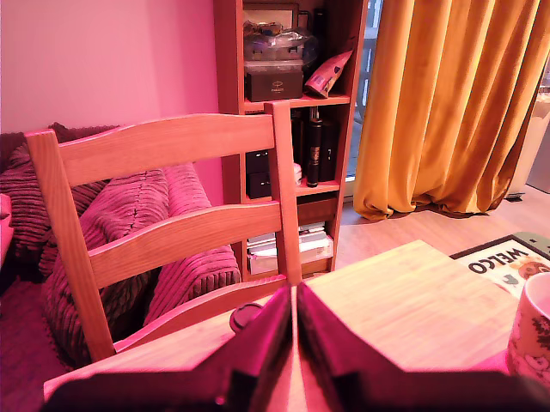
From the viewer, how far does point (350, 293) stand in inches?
16.89

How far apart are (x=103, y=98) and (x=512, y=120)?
168.2 cm

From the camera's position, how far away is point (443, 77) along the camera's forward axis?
1636 mm

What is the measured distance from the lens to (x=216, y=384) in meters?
0.055

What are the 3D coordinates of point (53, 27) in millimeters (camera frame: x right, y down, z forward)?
(-611, -496, 1060)

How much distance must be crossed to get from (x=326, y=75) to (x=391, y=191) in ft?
2.892

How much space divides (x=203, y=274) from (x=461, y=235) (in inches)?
61.03

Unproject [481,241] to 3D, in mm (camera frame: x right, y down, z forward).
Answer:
(944, 151, 1804)

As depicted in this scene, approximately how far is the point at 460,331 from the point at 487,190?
1821 mm

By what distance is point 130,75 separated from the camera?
3.905 ft

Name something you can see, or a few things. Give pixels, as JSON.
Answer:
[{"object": "capsule", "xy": [247, 317]}]

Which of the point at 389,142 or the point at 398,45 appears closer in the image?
the point at 398,45

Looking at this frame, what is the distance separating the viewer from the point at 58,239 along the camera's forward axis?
43.7cm

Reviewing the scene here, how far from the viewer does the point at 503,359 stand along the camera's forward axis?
354 mm

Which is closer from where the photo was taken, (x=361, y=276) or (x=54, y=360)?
(x=361, y=276)

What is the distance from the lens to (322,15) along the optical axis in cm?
123.2

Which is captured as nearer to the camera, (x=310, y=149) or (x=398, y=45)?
(x=310, y=149)

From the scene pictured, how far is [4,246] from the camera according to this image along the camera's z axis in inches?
33.65
